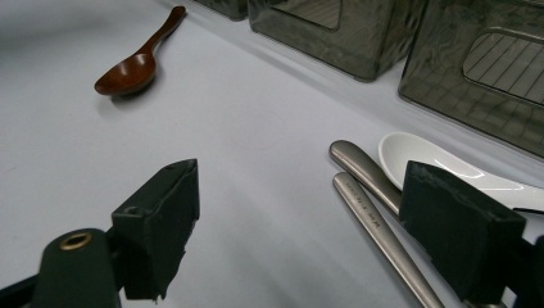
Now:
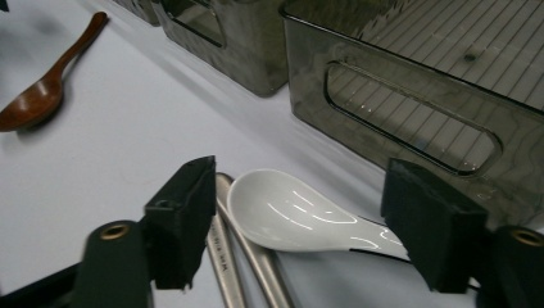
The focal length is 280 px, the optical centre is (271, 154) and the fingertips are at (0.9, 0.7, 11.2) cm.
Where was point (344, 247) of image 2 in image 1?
[512, 208]
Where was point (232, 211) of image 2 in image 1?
[387, 166]
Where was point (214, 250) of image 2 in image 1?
[360, 209]
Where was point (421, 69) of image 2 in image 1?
out of view
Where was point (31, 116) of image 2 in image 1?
[132, 82]
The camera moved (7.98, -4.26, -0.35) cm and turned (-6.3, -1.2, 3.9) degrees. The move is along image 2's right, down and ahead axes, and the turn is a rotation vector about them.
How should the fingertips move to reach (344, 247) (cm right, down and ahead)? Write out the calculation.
Same point in image 1: (512, 208)
Lens distortion: small
Corrected for the turn = (512, 208) rotated by (6.3, 1.2, -3.9) degrees = (522, 161)
Disparity in x = 522 - 344 = 178 px
Pixels from centre = 522 - 271 = 251 px
Depth = (focal length × move right - pixels from centre × move ahead) / disparity = (280 × 7.98 - 251 × (-0.35)) / 178 = (2234.4 - (-87.85)) / 178 = 2322.25 / 178 = 13.0 cm
Right of the camera = (x - centre x) × depth / focal length = (344 - 271) × 13.0 / 280 = 3.4 cm
Down from the camera = (y - centre y) × depth / focal length = (247 - 154) × 13.0 / 280 = 4.3 cm
Offset = (right, down, depth) - fingertips = (3.4, 4.3, 13.0) - (0.9, 0.7, 11.2) = (2.5, 3.6, 1.8) cm
Between the fingers? no
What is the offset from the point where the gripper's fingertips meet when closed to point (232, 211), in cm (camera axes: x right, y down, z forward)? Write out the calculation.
Same point in image 1: (387, 166)
Lens distortion: small
Corrected for the turn = (387, 166) rotated by (6.3, 1.2, -3.9) degrees = (394, 127)
Disparity in x = 394 - 232 = 162 px
Pixels from centre = 394 - 271 = 123 px
Depth = (focal length × move right - pixels from centre × move ahead) / disparity = (280 × 7.98 - 123 × (-0.35)) / 162 = (2234.4 - (-43.05)) / 162 = 2277.45 / 162 = 14.1 cm
Right of the camera = (x - centre x) × depth / focal length = (232 - 271) × 14.1 / 280 = -2.0 cm
Down from the camera = (y - centre y) × depth / focal length = (211 - 154) × 14.1 / 280 = 2.9 cm
Offset = (right, down, depth) - fingertips = (-2.0, 2.9, 14.1) - (0.9, 0.7, 11.2) = (-2.9, 2.2, 2.9) cm
Between the fingers? no
